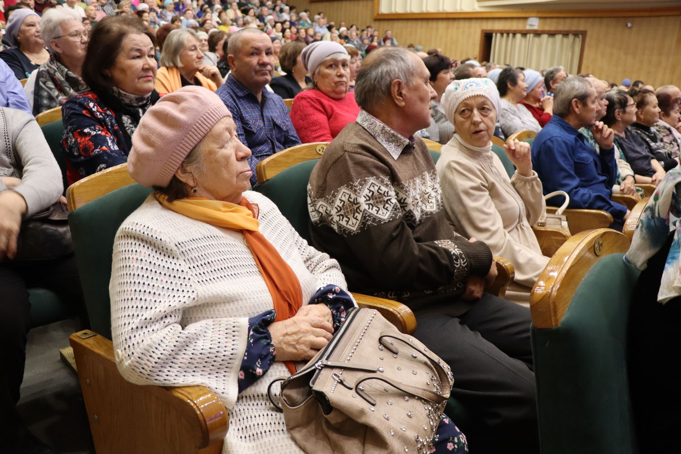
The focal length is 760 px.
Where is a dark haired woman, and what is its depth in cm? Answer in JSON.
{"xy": [110, 97], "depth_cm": 262.2}
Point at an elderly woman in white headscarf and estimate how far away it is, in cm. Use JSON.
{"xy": [491, 184], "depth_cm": 268.7}
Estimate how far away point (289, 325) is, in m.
1.899
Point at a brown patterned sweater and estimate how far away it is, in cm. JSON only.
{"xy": [389, 220], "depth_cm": 216.5}
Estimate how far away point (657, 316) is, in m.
1.604
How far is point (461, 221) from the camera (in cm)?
257.5
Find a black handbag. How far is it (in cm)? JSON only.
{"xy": [45, 235], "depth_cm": 223.8}
